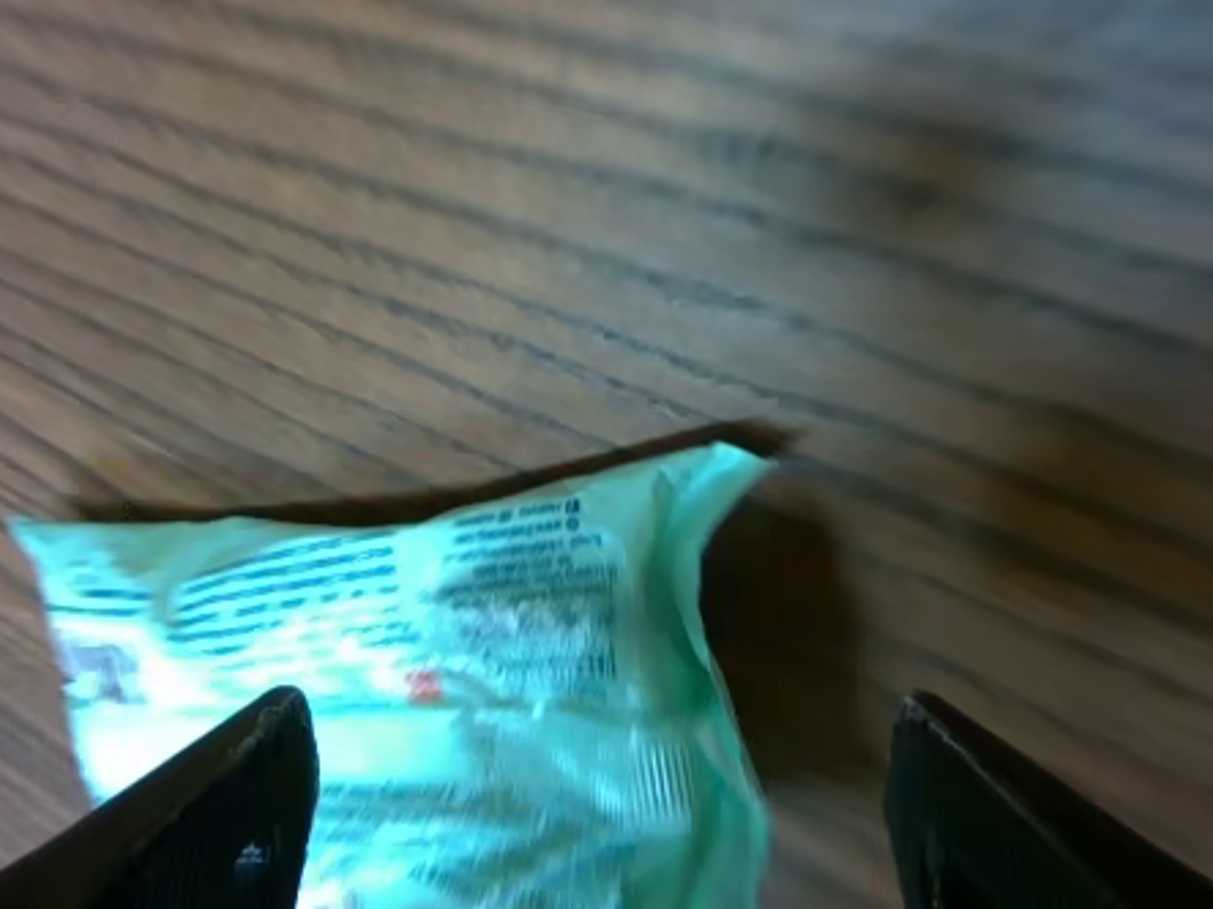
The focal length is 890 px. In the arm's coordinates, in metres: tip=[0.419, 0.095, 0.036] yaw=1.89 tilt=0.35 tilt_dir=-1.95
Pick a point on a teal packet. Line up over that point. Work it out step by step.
Teal packet: at (484, 640)
Where the gripper would land: (648, 636)
Error right in the image ≈ -0.023 m
Error up in the image ≈ -0.003 m
Image right, in the arm's axes = (cos(yaw), sin(yaw)) = (cos(1.89), sin(1.89)) = (-0.314, 0.949)
Image up, in the arm's axes = (-sin(yaw), cos(yaw)) = (-0.949, -0.314)
Move = error right * image right + error up * image up = -0.023 * (-0.314, 0.949) + (-0.003) * (-0.949, -0.314) = (0.010, -0.021) m
New position = tip + move = (0.419, 0.095) + (0.010, -0.021) = (0.429, 0.074) m
Distance to move = sqrt(0.010^2 + (-0.021)^2) = 0.023 m
Lined up before moving (within 0.02 m)? 0.023 >= 0.02, so no
